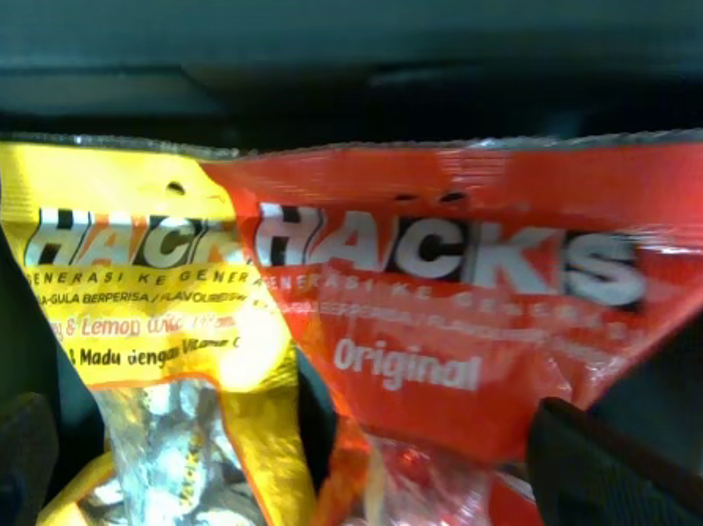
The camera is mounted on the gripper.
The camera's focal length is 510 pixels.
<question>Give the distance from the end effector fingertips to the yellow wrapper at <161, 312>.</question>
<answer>About 59 mm</answer>
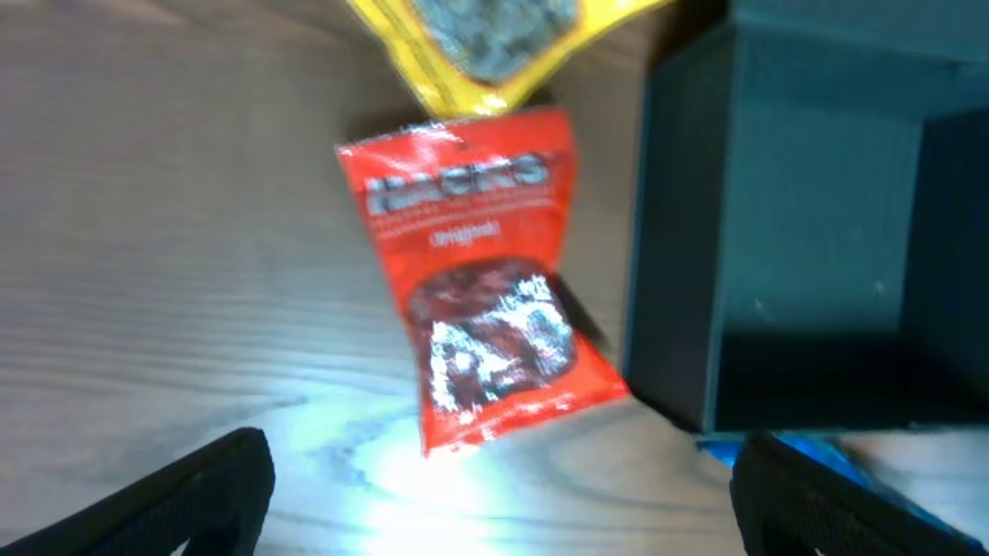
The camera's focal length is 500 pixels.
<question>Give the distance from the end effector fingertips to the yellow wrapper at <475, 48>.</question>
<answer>About 208 mm</answer>
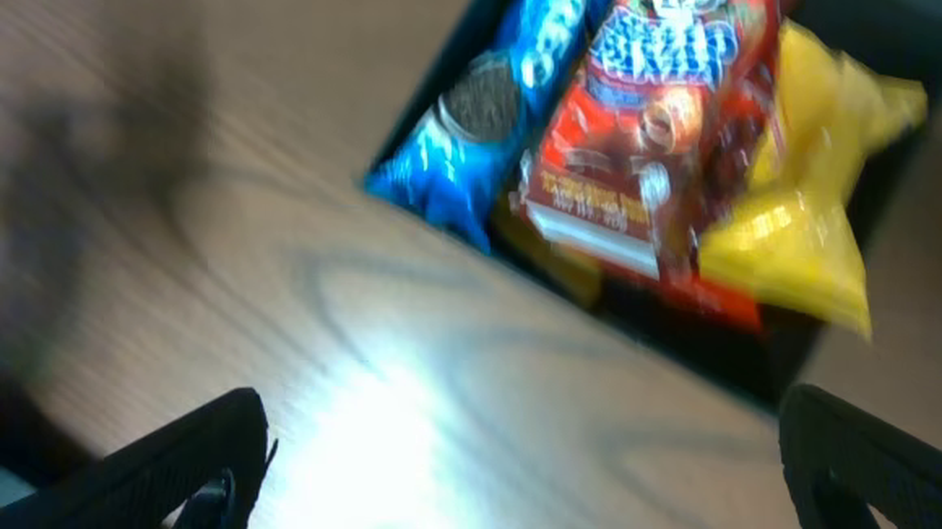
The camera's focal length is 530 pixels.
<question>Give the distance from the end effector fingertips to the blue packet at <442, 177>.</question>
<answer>About 130 mm</answer>
